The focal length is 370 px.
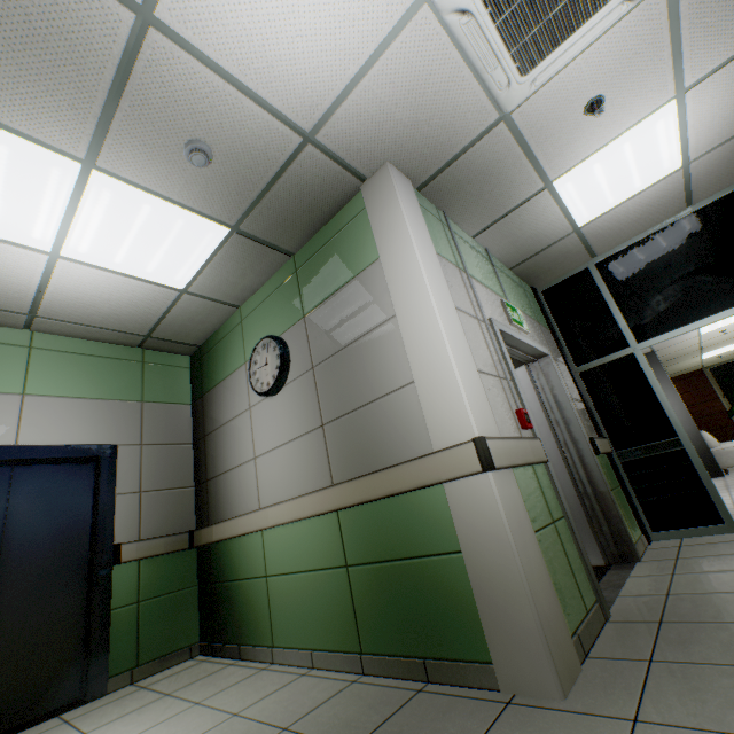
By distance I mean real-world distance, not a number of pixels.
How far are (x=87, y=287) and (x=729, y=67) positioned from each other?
5398 mm

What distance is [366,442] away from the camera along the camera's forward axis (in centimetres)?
256

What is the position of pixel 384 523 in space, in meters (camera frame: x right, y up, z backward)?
(0.11, -1.00, -2.36)

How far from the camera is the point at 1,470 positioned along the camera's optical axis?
127 inches

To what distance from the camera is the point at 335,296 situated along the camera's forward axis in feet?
9.86

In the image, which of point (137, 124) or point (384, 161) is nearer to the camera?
point (137, 124)

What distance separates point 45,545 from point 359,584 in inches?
115

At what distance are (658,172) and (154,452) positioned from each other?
5.90 metres

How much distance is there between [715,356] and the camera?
1215 cm

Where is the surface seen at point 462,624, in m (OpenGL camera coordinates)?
(0.50, -1.35, -1.93)

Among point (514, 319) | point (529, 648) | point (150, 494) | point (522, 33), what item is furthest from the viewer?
point (150, 494)

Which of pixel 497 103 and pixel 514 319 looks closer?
pixel 497 103

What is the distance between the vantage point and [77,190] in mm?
2494

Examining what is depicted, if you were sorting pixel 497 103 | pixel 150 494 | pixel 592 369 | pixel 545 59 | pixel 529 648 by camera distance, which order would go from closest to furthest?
pixel 529 648 < pixel 545 59 < pixel 497 103 < pixel 150 494 < pixel 592 369

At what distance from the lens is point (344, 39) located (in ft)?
6.63

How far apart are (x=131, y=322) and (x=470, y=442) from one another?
147 inches

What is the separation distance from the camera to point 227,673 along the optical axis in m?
2.88

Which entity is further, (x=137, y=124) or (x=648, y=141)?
(x=648, y=141)

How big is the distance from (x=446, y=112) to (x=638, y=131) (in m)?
1.76

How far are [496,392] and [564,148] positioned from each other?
7.12ft

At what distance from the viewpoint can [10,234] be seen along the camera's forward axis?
267 centimetres

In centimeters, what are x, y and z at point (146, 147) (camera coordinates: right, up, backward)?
(-139, 139, -232)

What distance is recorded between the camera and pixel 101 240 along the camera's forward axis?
288 centimetres
